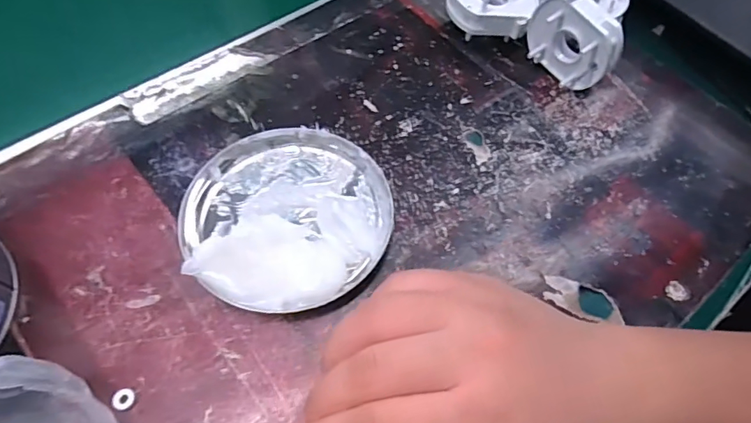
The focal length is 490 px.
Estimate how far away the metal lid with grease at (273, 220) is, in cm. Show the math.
Endpoints: (177, 220), (393, 220)
Actual size ≈ 13.6 cm
Apparent size = 393 − 177 = 216 px
Depth = focal length × actual size ÷ apparent size = 490 × 13.6 ÷ 216 = 30.9 cm
